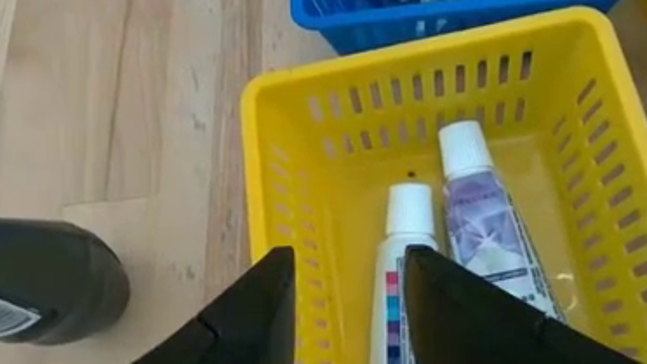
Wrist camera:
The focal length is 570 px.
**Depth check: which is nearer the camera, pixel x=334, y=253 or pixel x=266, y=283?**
Pixel x=266, y=283

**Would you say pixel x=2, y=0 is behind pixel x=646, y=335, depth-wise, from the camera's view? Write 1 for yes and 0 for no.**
1

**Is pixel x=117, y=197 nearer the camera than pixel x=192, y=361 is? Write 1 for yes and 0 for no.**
0

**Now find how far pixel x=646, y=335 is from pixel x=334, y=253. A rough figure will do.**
4 inches

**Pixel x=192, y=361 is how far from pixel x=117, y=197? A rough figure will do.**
8 inches

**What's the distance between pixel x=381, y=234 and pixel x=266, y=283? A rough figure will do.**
5 inches

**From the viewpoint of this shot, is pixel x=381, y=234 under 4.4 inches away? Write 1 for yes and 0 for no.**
0

